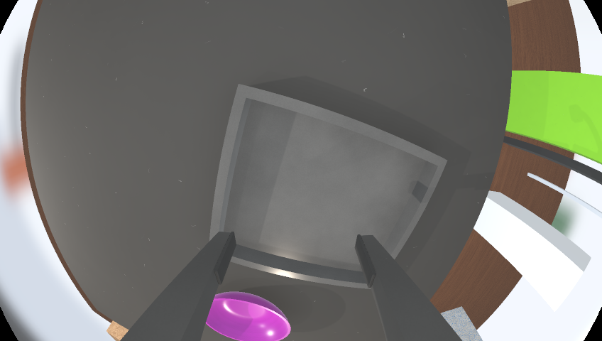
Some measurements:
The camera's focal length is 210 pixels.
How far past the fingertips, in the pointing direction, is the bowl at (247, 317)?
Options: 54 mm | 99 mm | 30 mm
54 mm
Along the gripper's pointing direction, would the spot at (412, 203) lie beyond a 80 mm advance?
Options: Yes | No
No
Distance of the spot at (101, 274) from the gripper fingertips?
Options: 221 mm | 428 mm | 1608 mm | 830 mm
428 mm
